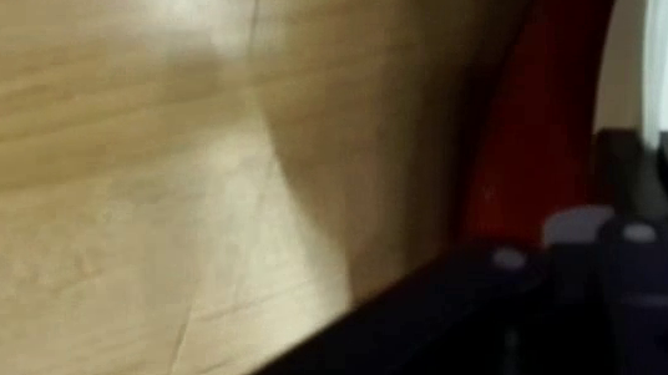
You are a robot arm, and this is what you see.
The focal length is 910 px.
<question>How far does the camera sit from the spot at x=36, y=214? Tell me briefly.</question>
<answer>The depth of the spot at x=36, y=214 is 6.8 in.</answer>
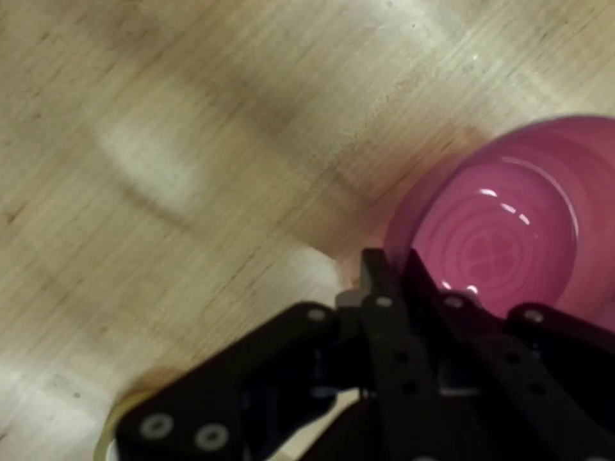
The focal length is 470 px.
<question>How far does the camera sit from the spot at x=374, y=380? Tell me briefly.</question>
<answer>The depth of the spot at x=374, y=380 is 3.5 in.</answer>
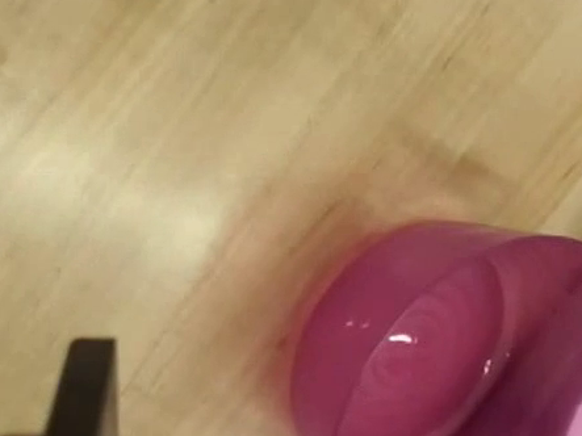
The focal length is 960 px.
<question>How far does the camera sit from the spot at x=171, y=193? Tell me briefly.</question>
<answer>The depth of the spot at x=171, y=193 is 10.8 in.</answer>
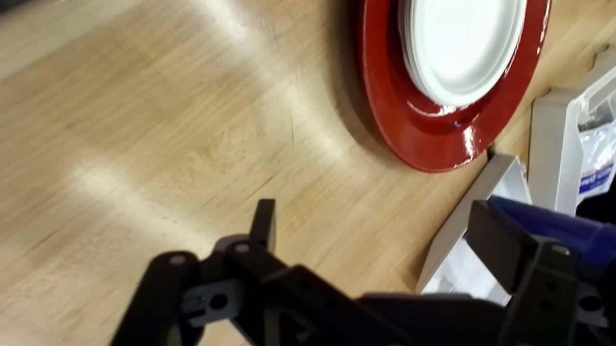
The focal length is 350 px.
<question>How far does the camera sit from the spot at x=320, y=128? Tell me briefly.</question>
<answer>The depth of the spot at x=320, y=128 is 10.1 in.</answer>
